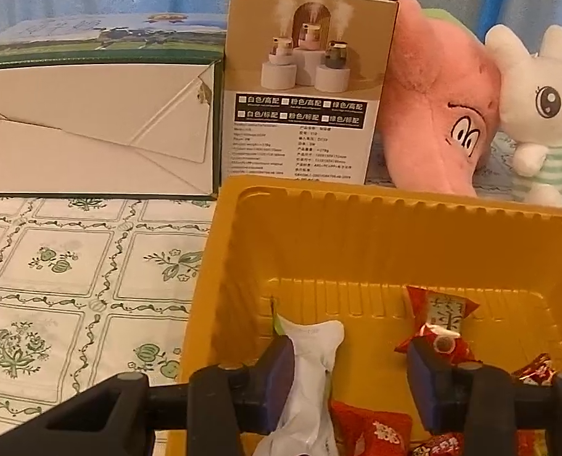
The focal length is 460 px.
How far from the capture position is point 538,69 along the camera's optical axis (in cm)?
35.9

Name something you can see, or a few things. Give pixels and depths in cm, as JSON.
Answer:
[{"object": "yellow tray", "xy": [235, 240], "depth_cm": 26.8}, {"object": "red-and-white candy", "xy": [439, 323], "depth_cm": 25.5}, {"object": "white wrapper", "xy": [303, 400], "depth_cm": 22.3}, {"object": "green-patterned tablecloth", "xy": [32, 289], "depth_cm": 30.0}]

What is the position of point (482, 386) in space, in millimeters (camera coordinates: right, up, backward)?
(41, -33, -84)

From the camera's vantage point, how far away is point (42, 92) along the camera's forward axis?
1.102 ft

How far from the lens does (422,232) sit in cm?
30.3

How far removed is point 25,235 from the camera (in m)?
0.345

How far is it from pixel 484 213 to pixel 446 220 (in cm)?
2.8

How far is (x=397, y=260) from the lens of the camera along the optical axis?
1.031 feet

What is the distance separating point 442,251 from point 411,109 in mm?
156

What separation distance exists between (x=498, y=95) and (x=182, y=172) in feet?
0.991

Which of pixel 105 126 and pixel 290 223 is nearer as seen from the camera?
pixel 290 223

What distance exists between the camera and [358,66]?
1.180 feet

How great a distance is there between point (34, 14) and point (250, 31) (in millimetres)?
587

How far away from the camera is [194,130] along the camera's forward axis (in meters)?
0.364

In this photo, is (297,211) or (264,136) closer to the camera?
(297,211)

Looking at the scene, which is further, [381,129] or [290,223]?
[381,129]

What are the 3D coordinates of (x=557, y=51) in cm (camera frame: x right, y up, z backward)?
(27.7, 18.6, -38.6)

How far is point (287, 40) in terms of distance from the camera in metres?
0.346
